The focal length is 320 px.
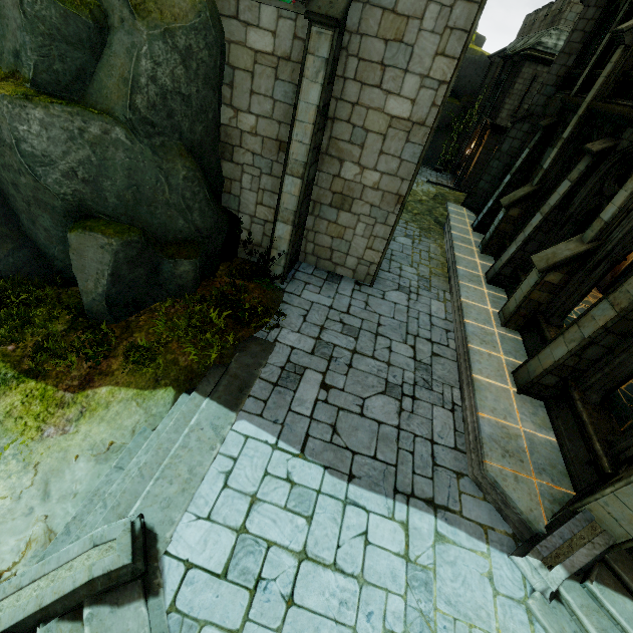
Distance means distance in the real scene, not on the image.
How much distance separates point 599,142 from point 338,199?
7246mm

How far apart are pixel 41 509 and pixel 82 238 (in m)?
4.50

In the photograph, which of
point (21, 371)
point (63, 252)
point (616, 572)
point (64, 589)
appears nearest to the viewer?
point (64, 589)

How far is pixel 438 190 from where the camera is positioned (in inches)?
800

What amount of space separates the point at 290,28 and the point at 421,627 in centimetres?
1069

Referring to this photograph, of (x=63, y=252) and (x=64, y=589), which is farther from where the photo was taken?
(x=63, y=252)

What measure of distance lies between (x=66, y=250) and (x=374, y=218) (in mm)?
7447

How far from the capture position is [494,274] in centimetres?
1124

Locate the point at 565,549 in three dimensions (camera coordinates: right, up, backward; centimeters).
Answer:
(393, -368, -505)

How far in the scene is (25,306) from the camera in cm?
669

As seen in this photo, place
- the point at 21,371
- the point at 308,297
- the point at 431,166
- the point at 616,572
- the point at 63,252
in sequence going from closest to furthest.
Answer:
the point at 616,572, the point at 21,371, the point at 63,252, the point at 308,297, the point at 431,166

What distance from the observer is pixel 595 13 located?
12.0 m

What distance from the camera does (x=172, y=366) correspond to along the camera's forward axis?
6.62m

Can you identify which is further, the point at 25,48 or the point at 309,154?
the point at 309,154

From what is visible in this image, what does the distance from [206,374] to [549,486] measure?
6.91 meters

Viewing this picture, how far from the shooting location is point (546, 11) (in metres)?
25.7

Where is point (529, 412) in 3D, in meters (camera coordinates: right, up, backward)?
(4.80, -2.18, -7.23)

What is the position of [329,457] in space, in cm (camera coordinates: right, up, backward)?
(24, -256, -579)

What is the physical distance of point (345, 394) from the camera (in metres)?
6.90

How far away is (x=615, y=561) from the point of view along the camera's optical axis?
493 cm

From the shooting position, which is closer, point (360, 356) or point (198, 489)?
point (198, 489)

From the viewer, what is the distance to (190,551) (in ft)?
14.4

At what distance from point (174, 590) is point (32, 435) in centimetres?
380
